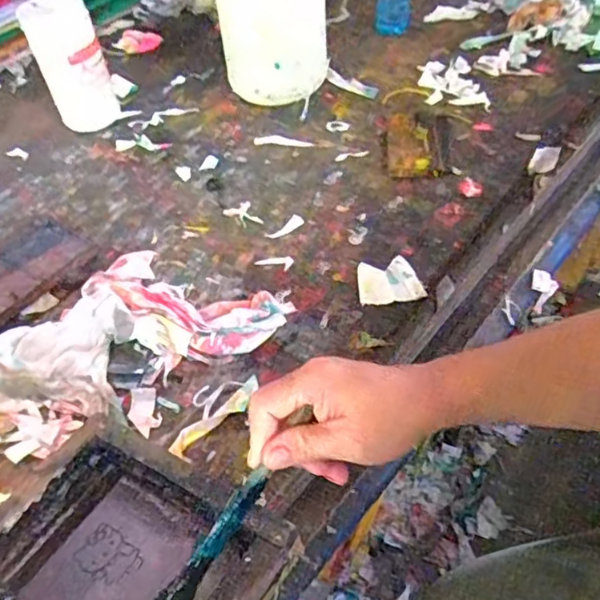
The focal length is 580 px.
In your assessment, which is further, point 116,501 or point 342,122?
point 342,122

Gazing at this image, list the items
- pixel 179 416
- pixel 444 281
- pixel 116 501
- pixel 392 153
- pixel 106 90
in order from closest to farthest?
pixel 116 501 < pixel 179 416 < pixel 444 281 < pixel 392 153 < pixel 106 90

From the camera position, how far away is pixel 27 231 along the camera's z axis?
822mm

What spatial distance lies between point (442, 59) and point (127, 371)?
0.774m

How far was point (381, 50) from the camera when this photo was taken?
1110 millimetres

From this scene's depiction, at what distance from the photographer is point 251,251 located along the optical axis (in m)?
0.770

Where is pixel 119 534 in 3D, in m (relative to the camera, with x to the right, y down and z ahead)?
(-0.165, 0.215, 0.512)

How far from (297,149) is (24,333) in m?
0.490

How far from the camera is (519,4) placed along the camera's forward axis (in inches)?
43.74

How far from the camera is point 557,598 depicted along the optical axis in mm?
310

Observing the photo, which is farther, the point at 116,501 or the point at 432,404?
the point at 116,501

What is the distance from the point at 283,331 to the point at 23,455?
0.306 m

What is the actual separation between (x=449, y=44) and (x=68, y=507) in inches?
38.00

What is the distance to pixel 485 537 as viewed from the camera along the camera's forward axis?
1.460 metres

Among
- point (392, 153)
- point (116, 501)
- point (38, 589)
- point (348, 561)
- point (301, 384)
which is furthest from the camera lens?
point (348, 561)

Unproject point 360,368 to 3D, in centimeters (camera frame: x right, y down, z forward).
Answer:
(4.2, 4.8, 40.0)

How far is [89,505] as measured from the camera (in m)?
0.539

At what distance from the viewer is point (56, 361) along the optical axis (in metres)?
0.624

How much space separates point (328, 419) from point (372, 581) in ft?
3.809

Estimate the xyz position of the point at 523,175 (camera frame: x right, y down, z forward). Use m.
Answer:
(0.315, -0.173, 0.855)

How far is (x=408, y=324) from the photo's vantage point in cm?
67.8

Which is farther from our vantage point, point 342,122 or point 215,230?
point 342,122

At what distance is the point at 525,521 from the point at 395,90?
3.645 ft
